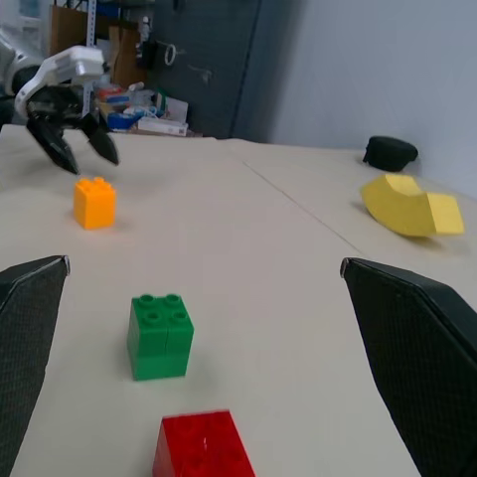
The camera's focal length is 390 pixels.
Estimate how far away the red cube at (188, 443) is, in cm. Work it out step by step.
Actual span: about 3.5 cm
Endpoints: (157, 443), (242, 443)
Span in the image = 242 - 157 = 85 px
Distance = focal length * actual span / span in the image = 390 * 3.5 / 85 = 16.1 cm
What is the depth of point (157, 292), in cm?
29.7
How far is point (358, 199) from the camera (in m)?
0.59
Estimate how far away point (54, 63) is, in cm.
38.2
